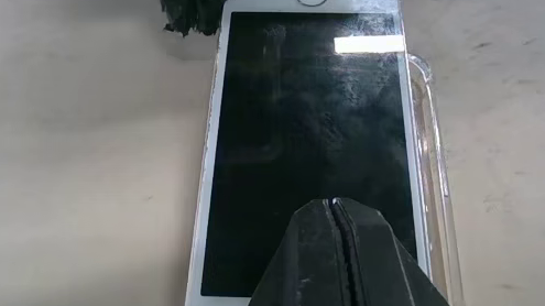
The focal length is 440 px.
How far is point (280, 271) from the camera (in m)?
0.069
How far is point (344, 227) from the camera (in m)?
0.079
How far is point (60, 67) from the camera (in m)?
0.136
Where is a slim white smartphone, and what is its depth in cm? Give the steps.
Position in the image: (313, 115)
Opposite edges: (202, 176), (420, 176)
Size in pixels = 420 - 202 = 218 px
True size ≈ 5.6 cm
Distance = focal length · true size / size in pixels = 440 · 5.6 / 218 = 11.3 cm
